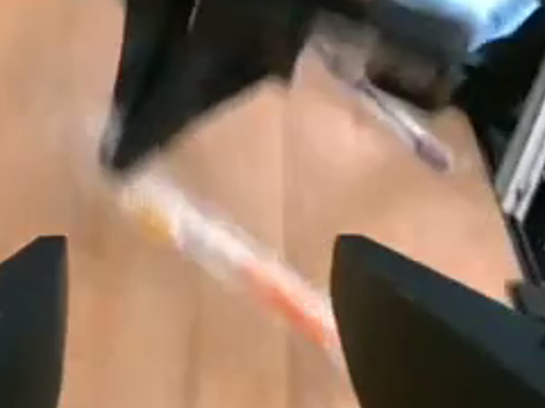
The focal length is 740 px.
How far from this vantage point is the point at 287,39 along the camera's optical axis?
10.05 inches

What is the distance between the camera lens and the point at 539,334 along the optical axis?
0.081 meters

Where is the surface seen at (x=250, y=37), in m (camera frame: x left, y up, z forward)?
(0.008, 0.058, 0.254)

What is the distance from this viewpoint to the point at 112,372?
0.276m

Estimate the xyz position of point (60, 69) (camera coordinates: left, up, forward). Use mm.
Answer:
(112, 71, 371)

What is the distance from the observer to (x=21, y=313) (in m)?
0.077

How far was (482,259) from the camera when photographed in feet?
1.625

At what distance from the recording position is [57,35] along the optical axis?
38.8 centimetres

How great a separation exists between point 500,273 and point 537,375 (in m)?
0.442

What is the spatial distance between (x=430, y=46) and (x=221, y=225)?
6.51 inches

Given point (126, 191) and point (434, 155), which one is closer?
point (126, 191)

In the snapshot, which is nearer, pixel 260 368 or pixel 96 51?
pixel 260 368

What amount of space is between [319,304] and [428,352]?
29.1 centimetres

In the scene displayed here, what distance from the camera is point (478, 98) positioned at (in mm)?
630

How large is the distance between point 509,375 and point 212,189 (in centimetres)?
31.5

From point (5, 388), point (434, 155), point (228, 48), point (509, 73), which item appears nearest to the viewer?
point (5, 388)

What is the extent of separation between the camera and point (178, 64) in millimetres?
259

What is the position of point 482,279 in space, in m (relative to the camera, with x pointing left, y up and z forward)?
(-0.121, -0.044, 0.479)

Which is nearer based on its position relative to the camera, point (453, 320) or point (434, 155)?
point (453, 320)

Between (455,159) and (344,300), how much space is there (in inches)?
18.88

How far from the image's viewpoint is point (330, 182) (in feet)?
1.478

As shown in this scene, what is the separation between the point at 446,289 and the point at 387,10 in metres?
0.159

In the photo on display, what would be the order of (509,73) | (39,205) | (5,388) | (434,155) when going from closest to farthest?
(5,388)
(39,205)
(434,155)
(509,73)
